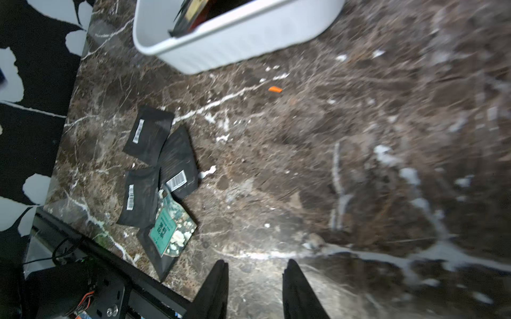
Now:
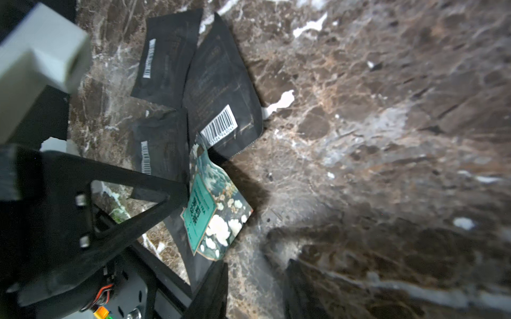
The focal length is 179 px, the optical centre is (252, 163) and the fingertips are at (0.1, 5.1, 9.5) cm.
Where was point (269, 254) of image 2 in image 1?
[202, 250]
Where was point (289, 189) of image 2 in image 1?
[212, 214]
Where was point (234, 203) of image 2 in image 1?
[187, 223]
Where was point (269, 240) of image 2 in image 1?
[202, 242]
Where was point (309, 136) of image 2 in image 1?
[221, 188]
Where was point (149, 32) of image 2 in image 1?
[140, 114]
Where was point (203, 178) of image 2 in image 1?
[168, 210]
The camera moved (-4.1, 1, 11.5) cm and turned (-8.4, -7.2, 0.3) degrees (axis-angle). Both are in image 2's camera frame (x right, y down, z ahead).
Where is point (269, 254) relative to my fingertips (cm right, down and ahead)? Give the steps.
Match in image 1: (202, 250)
Lens distortion: small
With the camera's turn undone = (202, 250) rotated by (8.4, 7.2, -0.3) degrees = (228, 218)
Disparity in x = 228 − 269 = -41 px
Pixels from centre = 228 − 252 = -24 px
Depth = (focal length × move right − pixels from centre × move ahead) / disparity = (179 × (-4.1) − (-24) × 11.5) / (-41) = (-733.9 − (-276)) / (-41) = -457.9 / (-41) = 11.2 cm
Right of the camera ≈ 1.1 cm
Down from the camera ≈ 5.3 cm
Offset = (right, down, depth) − fingertips = (1.1, 5.3, 11.2) − (0.1, 5.1, 9.5) = (1.0, 0.2, 1.7) cm
Would the fingertips close on that exact spot? maybe
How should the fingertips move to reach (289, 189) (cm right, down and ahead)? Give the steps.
Match in image 1: (212, 214)
Lens distortion: small
With the camera's turn undone = (212, 214) rotated by (8.4, 7.2, -0.3) degrees = (236, 186)
Disparity in x = 236 − 289 = -53 px
Pixels from centre = 236 − 252 = -16 px
Depth = (focal length × move right − pixels from centre × move ahead) / disparity = (179 × (-4.1) − (-16) × 11.5) / (-53) = (-733.9 − (-184)) / (-53) = -549.9 / (-53) = 10.4 cm
Right of the camera = (x − centre x) × depth / focal length = (289 − 252) × 10.4 / 179 = 2.1 cm
Down from the camera = (y − centre y) × depth / focal length = (189 − 163) × 10.4 / 179 = 1.5 cm
Offset = (right, down, depth) − fingertips = (2.1, 1.5, 10.4) − (0.1, 5.1, 9.5) = (2.0, -3.6, 0.9) cm
Would the fingertips close on that exact spot? no
